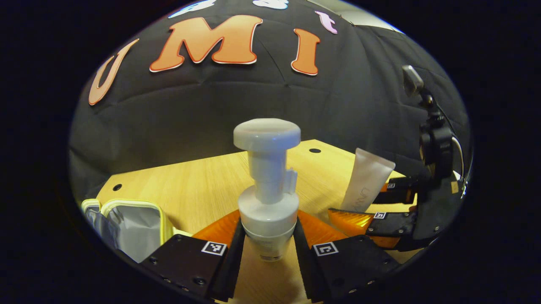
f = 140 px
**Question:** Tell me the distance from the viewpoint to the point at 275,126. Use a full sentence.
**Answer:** Measured from the camera, the point at 275,126 is 7.9cm away.

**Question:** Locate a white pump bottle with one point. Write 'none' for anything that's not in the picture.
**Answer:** 267,202

